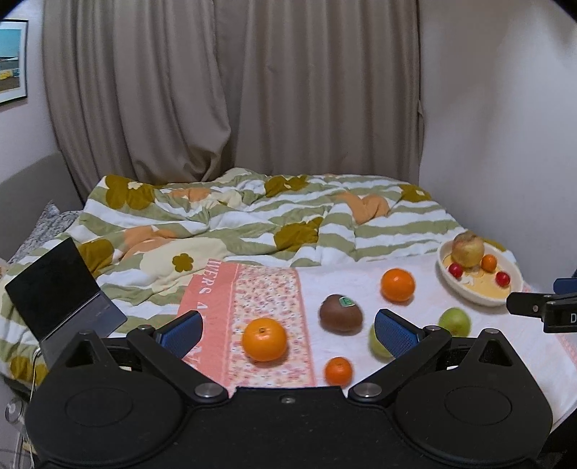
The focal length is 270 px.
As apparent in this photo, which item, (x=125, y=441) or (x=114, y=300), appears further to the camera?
(x=114, y=300)

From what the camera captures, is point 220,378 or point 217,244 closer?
point 220,378

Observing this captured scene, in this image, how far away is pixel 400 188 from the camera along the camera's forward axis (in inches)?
48.12

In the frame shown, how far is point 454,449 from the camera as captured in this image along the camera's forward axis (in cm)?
3.5

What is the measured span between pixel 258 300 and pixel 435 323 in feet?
0.934

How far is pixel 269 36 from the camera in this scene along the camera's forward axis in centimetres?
105.2

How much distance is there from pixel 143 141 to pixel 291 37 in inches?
36.87

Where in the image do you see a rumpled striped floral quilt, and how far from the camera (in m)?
(252, 217), 0.985 m

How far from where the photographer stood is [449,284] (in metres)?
0.415

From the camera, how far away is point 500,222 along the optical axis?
2.835 feet

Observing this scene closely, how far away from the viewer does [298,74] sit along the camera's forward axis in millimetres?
1204

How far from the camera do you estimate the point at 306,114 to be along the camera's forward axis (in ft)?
4.454

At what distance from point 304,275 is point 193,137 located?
1086 millimetres

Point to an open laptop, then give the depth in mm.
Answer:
(61,289), 598 mm

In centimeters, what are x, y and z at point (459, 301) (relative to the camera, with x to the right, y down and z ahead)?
(29.6, 8.6, 39.6)

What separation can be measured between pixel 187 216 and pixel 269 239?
0.362 metres

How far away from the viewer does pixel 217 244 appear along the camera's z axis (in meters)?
0.833

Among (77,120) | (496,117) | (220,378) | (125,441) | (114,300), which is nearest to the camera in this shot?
(125,441)

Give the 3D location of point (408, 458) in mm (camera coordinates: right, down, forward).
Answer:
(24, 41, 38)

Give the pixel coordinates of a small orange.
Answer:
(338, 370)
